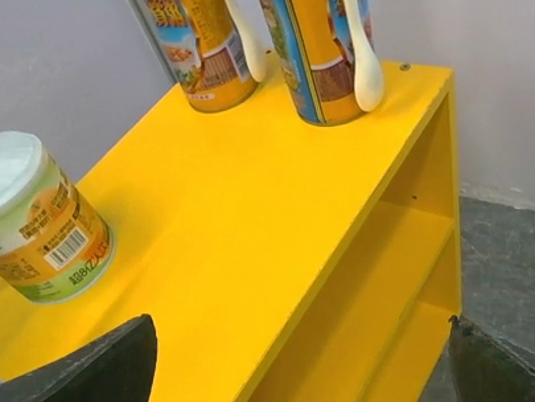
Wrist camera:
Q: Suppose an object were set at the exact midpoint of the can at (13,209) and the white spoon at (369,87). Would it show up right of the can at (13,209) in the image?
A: yes
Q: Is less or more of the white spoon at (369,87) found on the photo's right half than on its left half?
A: more
